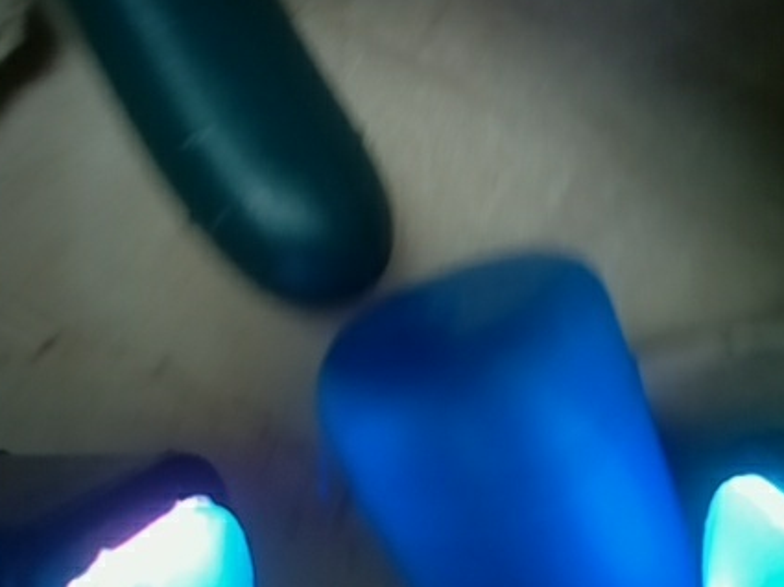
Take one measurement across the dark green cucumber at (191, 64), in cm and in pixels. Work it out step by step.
Physical size ≈ 2.4 cm
Endpoints: (121, 102), (287, 13)
Apparent size = √((287 − 121)² + (102 − 13)²) = 188 px
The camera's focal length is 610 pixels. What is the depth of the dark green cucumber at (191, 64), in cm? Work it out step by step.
Depth = focal length × physical size ÷ apparent size = 610 × 2.4 ÷ 188 = 7.8 cm
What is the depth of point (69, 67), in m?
0.086
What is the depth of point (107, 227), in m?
0.089
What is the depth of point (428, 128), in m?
0.091
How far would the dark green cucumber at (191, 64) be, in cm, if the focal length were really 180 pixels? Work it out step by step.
Depth = focal length × physical size ÷ apparent size = 180 × 2.4 ÷ 188 = 2.3 cm
